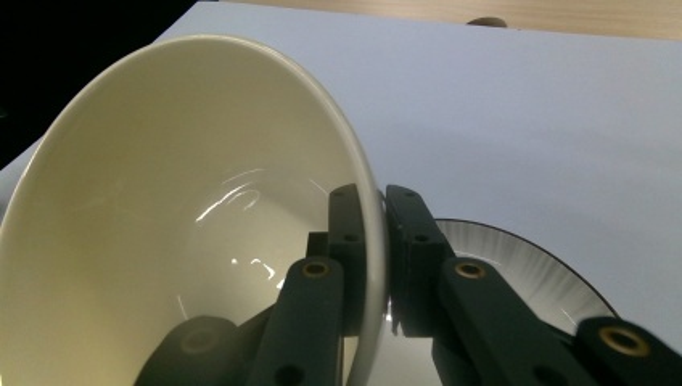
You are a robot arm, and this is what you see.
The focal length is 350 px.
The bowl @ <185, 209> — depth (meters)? ~0.159 m
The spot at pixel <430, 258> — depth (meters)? ~0.074 m
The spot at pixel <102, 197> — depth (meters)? ~0.137 m
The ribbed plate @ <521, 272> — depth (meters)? ~0.192 m
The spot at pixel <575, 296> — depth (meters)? ~0.173 m
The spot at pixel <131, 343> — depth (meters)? ~0.139 m
